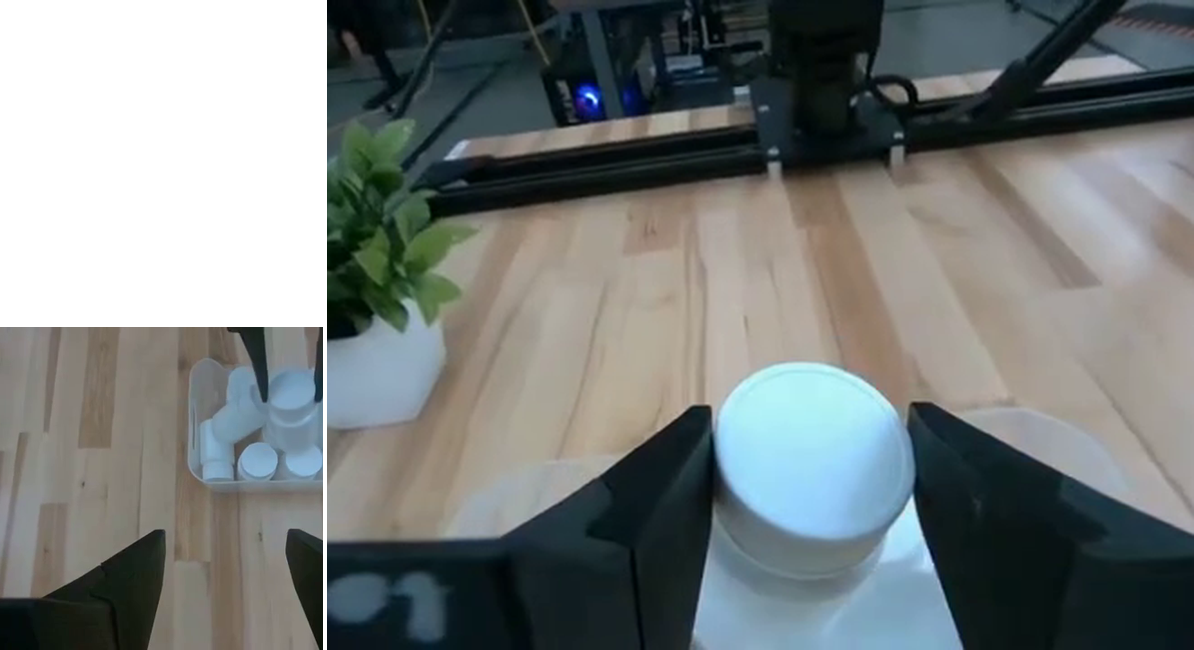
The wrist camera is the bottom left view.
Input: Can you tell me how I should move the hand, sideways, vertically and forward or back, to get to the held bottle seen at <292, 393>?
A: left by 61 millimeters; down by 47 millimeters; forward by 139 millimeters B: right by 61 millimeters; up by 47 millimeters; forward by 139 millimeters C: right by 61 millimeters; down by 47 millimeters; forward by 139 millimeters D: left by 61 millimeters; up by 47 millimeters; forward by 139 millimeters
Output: B
